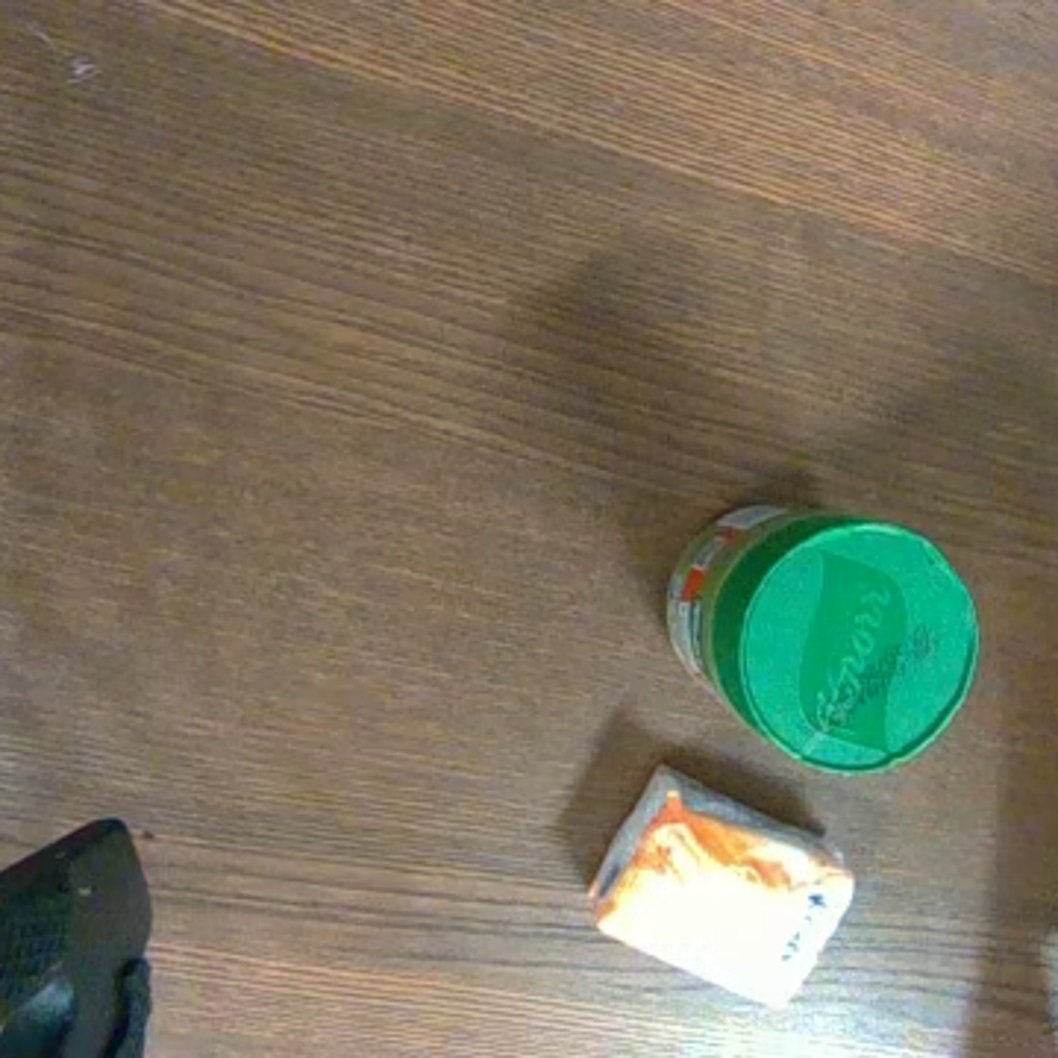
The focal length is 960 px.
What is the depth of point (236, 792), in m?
0.30
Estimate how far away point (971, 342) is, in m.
0.33
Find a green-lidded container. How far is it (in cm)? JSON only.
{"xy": [818, 603], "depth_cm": 24.1}
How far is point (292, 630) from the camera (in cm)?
30.0
